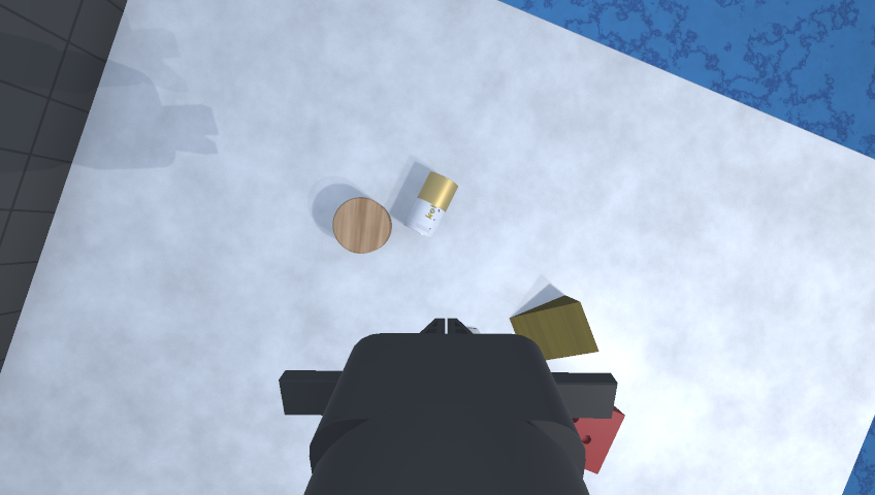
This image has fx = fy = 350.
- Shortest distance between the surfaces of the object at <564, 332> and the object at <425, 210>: 125 mm
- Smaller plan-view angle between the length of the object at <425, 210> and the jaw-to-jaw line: 63°
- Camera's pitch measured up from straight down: 4°
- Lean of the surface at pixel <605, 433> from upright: 90°
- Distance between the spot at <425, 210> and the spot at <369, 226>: 57 mm
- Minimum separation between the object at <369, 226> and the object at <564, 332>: 159 mm
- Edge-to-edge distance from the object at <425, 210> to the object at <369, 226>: 13 mm
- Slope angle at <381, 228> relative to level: 0°
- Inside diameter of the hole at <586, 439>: 10 mm
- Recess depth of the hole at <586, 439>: 5 mm
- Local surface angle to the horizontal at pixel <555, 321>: 29°
